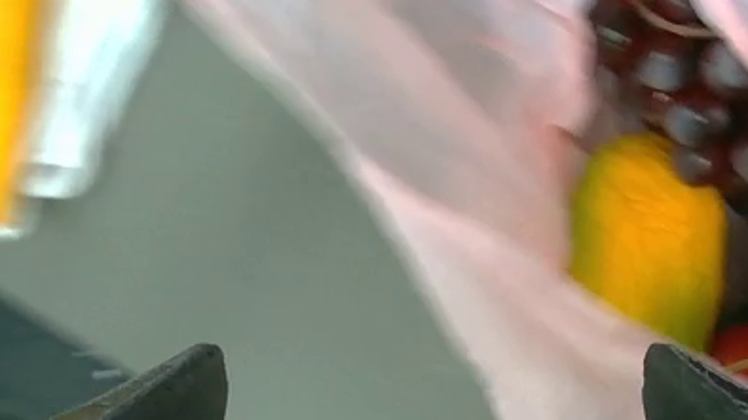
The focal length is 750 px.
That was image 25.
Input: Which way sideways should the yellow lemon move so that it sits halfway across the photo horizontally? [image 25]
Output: left
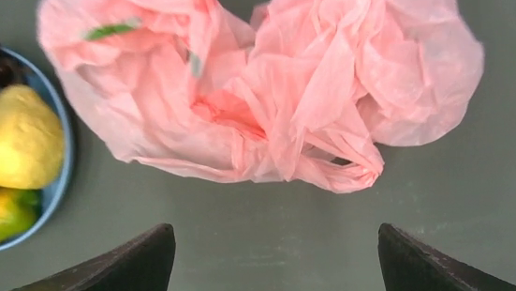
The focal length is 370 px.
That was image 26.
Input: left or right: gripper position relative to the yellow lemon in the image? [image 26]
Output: right
